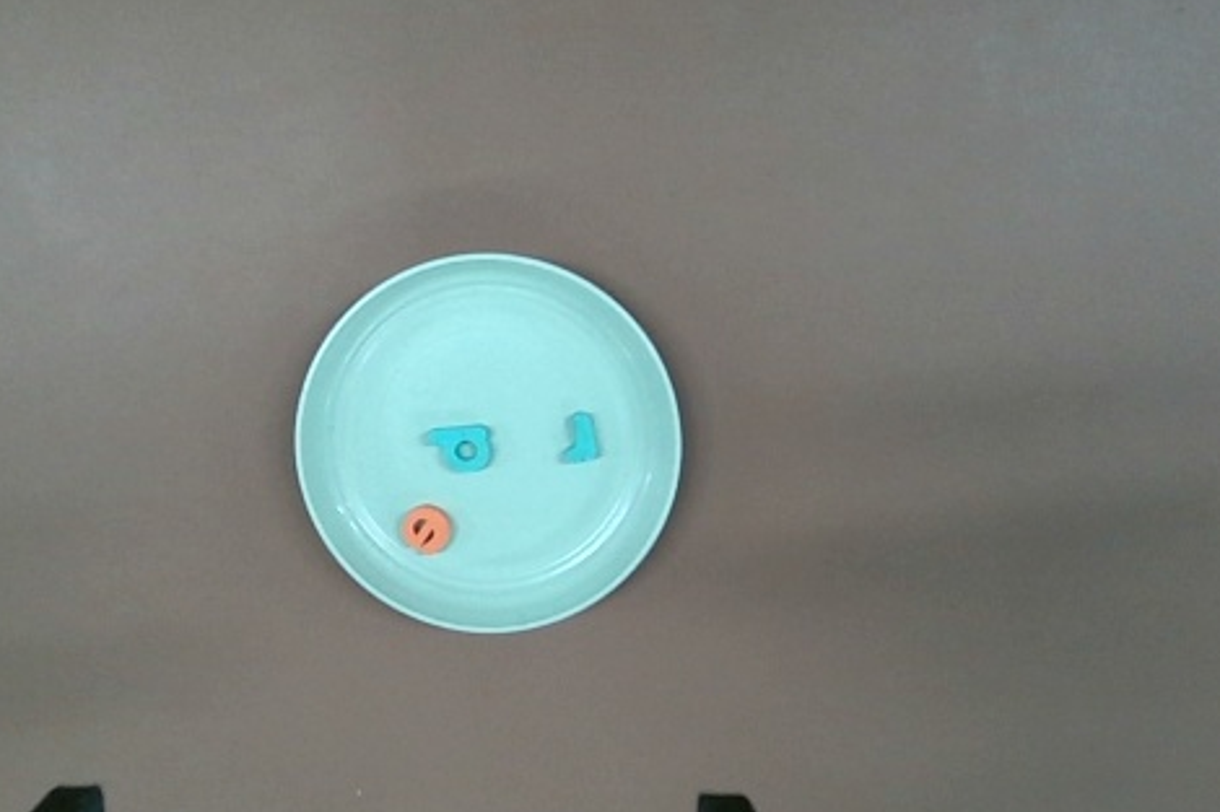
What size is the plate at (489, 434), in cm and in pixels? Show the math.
Physical size ~ 19.8 cm
Opposite edges: (297, 443), (678, 443)
Apparent size = 678 - 297 = 381 px
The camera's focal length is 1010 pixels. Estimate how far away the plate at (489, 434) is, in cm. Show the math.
Distance from the camera = focal length * physical size / apparent size = 1010 * 19.8 / 381 = 52.5 cm
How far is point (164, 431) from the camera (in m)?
0.55
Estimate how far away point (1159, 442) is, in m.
0.52
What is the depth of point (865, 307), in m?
0.51
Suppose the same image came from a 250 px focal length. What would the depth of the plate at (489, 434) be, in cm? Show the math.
Distance from the camera = focal length * physical size / apparent size = 250 * 19.8 / 381 = 13.0 cm
